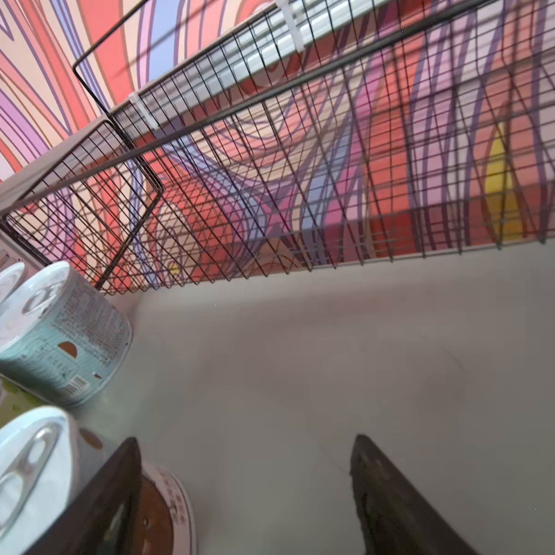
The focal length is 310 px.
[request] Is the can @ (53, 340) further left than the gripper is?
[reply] yes
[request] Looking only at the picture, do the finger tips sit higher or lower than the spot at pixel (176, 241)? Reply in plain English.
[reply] In the picture, the finger tips appear lower than the spot at pixel (176, 241).
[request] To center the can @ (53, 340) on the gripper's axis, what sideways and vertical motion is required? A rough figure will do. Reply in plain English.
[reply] To center the can @ (53, 340) on the tool axis, the gripper moves 4 in to the left and 1 in down.
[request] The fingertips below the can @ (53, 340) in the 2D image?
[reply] Yes.
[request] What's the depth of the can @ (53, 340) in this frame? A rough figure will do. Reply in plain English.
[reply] The distance between the camera and the can @ (53, 340) comes out to 7 in.
